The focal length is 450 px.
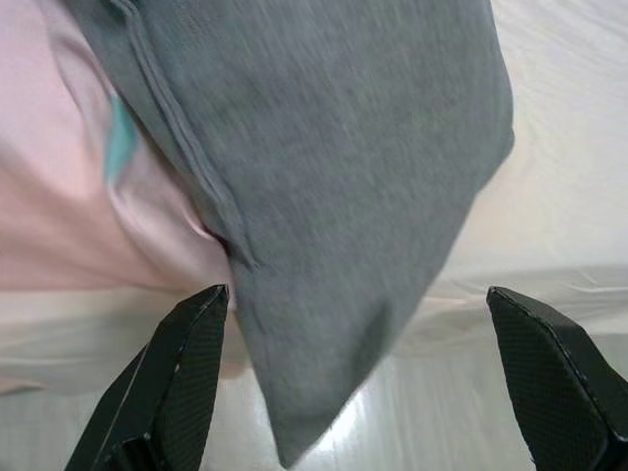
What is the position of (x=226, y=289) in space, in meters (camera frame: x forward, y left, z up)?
(0.114, 0.023, -0.014)

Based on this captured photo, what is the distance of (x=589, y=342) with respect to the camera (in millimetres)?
82

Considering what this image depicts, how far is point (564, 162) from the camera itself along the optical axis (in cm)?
38.4

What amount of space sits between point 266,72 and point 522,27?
1.312 ft

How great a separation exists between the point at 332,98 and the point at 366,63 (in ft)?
0.061

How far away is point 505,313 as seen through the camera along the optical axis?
4.13 inches

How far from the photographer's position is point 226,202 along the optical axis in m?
0.160

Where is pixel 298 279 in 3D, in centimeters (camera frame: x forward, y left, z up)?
(16.5, 0.6, -1.6)

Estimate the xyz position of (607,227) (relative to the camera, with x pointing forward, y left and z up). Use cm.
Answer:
(37.3, -25.0, 0.7)

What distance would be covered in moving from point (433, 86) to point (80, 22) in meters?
0.136

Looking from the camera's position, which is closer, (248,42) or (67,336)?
(248,42)

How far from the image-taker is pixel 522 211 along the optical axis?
35.0 centimetres

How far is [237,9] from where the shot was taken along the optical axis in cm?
13.4

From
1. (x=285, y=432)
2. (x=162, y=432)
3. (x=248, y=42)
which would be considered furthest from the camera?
(x=285, y=432)

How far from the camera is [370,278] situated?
17.2cm

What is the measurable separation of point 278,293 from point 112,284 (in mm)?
141

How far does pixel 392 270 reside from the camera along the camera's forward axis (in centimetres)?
17.7

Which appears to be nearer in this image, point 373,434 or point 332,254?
point 332,254

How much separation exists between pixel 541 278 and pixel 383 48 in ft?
0.881

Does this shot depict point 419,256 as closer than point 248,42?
No

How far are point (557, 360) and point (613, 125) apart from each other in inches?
17.13

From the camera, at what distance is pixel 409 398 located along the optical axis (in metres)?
0.731

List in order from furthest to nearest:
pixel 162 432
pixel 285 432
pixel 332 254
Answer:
pixel 285 432 > pixel 332 254 > pixel 162 432
